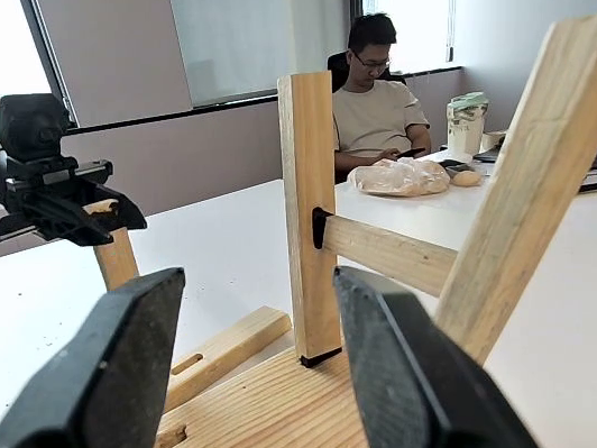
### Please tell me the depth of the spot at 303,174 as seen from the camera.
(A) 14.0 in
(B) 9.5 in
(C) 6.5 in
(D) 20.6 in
B

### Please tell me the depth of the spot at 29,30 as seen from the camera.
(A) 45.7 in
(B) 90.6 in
A

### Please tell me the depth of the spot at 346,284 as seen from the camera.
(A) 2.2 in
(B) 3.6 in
B

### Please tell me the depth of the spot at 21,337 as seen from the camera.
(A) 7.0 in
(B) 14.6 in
B

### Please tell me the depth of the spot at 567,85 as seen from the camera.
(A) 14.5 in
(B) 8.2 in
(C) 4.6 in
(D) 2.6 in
C

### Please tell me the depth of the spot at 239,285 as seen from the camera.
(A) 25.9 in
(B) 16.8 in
B

